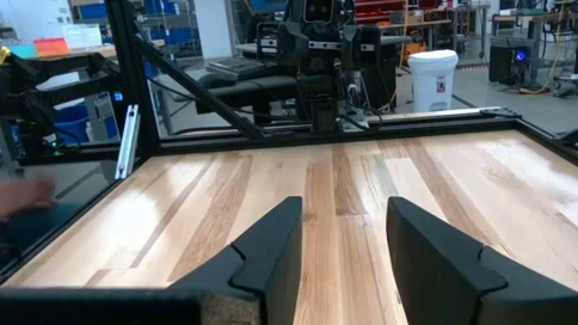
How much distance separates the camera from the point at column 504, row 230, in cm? Somewhere near 39 cm.
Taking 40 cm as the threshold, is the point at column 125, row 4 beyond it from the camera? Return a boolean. true
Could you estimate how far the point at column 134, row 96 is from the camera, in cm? Somewhere near 74 cm.
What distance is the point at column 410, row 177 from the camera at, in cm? That's 53 cm.
